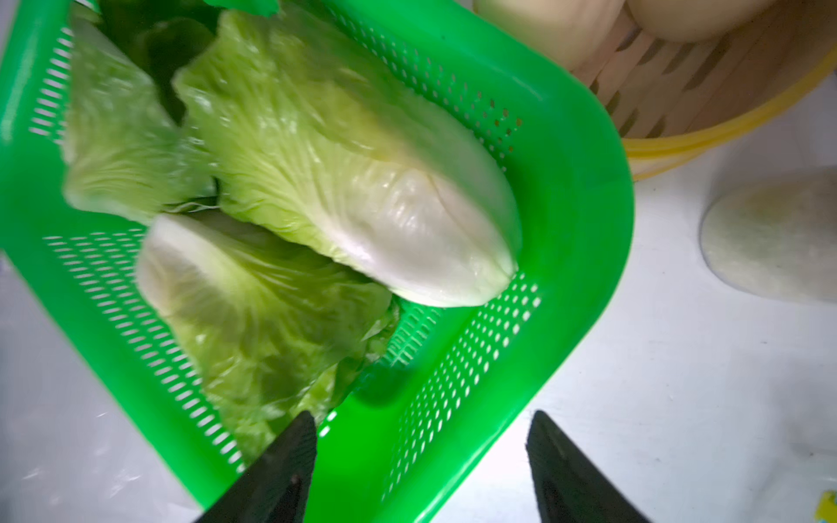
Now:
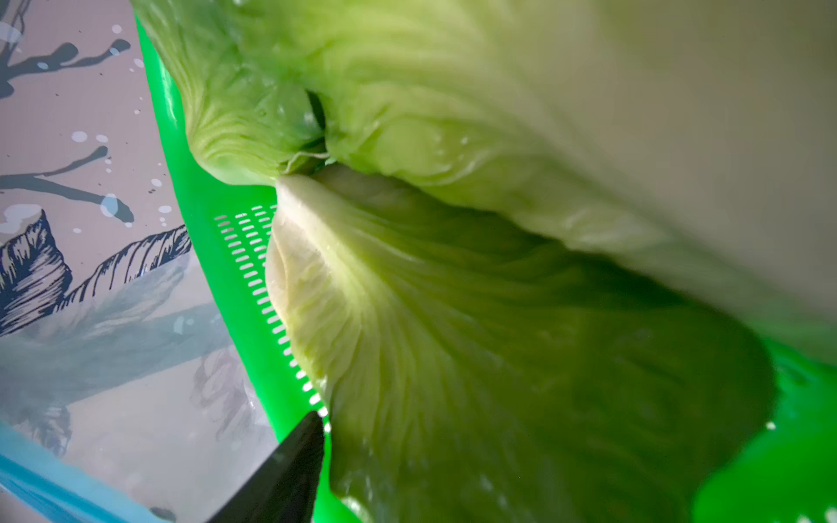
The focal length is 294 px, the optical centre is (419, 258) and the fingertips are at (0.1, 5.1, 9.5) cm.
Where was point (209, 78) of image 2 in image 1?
[132, 149]
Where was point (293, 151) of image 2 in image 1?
[185, 200]
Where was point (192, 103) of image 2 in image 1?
[97, 154]
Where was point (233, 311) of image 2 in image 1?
[65, 312]
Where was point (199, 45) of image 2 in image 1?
[140, 137]
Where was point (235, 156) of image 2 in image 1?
[115, 192]
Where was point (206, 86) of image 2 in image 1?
[125, 151]
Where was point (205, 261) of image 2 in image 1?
[28, 273]
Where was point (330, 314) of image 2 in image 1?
[207, 300]
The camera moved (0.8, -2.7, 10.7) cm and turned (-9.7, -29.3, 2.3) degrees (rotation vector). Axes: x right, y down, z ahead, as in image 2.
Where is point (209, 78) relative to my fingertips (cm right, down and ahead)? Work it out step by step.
Same point in image 1: (132, 149)
Lens distortion: small
With the camera's turn undone = (132, 149) rotated by (9.7, 29.3, -2.3) degrees = (328, 134)
Shift in x = 328 - 209 = 119 px
Pixels from centre = 328 - 419 = -91 px
Depth = (focal length · move right - pixels from centre · move ahead) / shift = (294 · 0.8 - (-91) · 10.7) / 119 = (235.2 - (-973.7)) / 119 = 1208.9 / 119 = 10.2 cm
Right of the camera ≈ -7.4 cm
Down from the camera ≈ -5.8 cm
From the fingertips = (right, down, depth) - fingertips = (-7.4, -5.8, 10.2) - (0.1, 5.1, 9.5) = (-7.5, -10.9, 0.7) cm
Would the fingertips close on that exact spot? no
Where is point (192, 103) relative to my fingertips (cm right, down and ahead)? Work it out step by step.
Same point in image 1: (97, 154)
Lens distortion: small
With the camera's turn undone = (97, 154) rotated by (9.7, 29.3, -2.3) degrees = (310, 143)
Shift in x = 310 - 192 = 118 px
Pixels from centre = 310 - 419 = -109 px
Depth = (focal length · move right - pixels from centre · move ahead) / shift = (294 · 0.8 - (-109) · 10.7) / 118 = (235.2 - (-1166.3)) / 118 = 1401.5 / 118 = 11.9 cm
Right of the camera ≈ -9.3 cm
Down from the camera ≈ -5.9 cm
From the fingertips = (right, down, depth) - fingertips = (-9.3, -5.9, 11.9) - (0.1, 5.1, 9.5) = (-9.4, -11.0, 2.4) cm
Would the fingertips close on that exact spot? no
